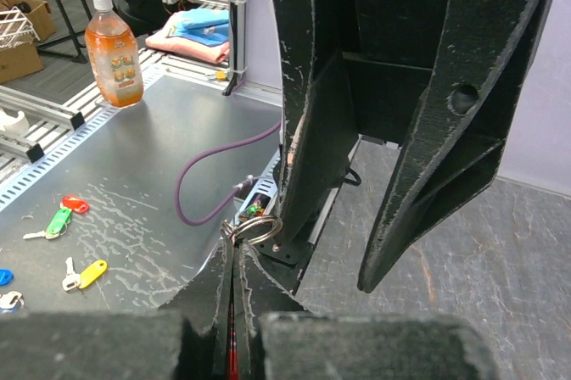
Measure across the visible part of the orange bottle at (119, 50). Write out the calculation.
Real size ≈ 9.2 cm
Edge pixels: (89, 58), (137, 47)
Size in the image = √((137 - 89)² + (58 - 47)²) = 49 px
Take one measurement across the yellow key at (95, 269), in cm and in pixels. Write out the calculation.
Real size ≈ 4.3 cm
Edge pixels: (80, 283), (105, 261)
Size in the image = √((105 - 80)² + (283 - 261)²) = 33 px
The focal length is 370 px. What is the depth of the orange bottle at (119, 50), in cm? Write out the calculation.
Distance from the camera = focal length × real size / size in the image = 370 × 9.2 / 49 = 69.5 cm
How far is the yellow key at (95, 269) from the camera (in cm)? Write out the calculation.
Distance from the camera = focal length × real size / size in the image = 370 × 4.3 / 33 = 48.2 cm
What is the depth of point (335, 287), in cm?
49.4
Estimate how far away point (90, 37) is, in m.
0.653
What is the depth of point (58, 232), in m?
0.544
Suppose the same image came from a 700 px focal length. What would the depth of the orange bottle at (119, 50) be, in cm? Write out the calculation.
Distance from the camera = focal length × real size / size in the image = 700 × 9.2 / 49 = 131.4 cm
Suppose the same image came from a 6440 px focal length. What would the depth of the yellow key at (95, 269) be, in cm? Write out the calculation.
Distance from the camera = focal length × real size / size in the image = 6440 × 4.3 / 33 = 839.2 cm
